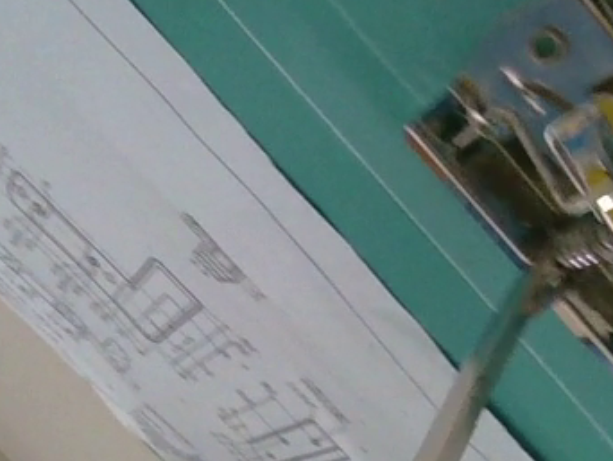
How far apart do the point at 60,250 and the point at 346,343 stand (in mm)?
123

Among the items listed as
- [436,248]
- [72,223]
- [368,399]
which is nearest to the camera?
[436,248]

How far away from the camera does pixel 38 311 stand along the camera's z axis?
0.300 meters

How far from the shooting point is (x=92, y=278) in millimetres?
244

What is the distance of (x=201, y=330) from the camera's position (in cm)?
21.8

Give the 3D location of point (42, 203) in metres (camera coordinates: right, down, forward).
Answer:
(-0.088, -0.009, 0.232)

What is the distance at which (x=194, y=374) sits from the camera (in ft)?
0.790

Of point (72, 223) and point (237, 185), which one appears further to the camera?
point (72, 223)

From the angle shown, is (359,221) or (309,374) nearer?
(359,221)

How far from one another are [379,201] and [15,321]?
249 mm

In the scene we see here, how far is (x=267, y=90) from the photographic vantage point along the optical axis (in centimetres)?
14.1

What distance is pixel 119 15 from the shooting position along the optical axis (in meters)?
0.154

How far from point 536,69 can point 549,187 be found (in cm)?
1.8

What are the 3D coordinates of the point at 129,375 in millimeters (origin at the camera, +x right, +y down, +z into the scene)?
(-72, 59, 280)

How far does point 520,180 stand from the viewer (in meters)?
0.114

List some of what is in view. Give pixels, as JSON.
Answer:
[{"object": "raised lever", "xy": [448, 440]}]

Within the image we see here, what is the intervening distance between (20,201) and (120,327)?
57mm

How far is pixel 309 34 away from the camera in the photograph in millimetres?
128
